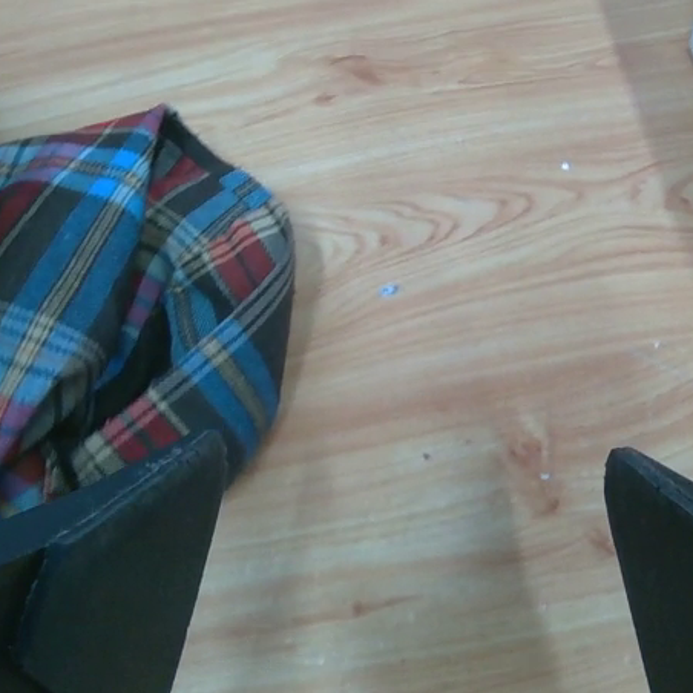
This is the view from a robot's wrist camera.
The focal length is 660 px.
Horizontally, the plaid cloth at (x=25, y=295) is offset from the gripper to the left.
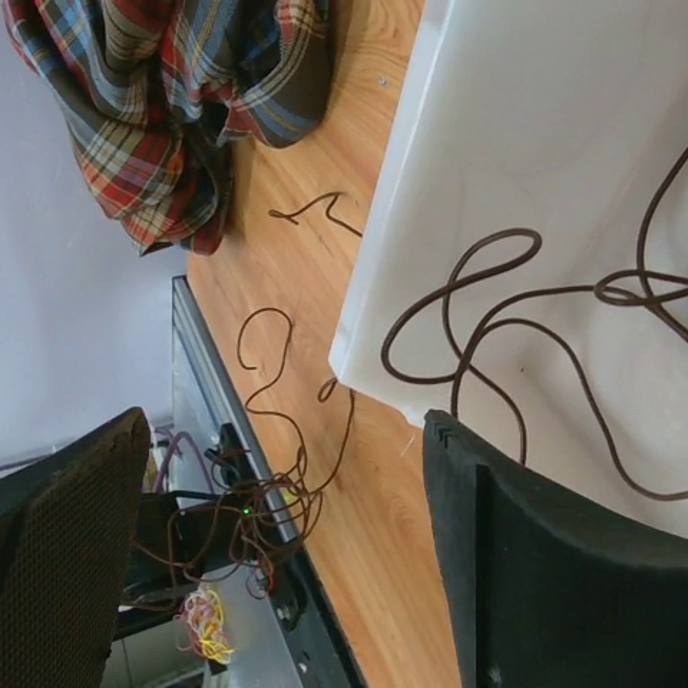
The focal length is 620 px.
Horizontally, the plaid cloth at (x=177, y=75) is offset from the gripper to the left.
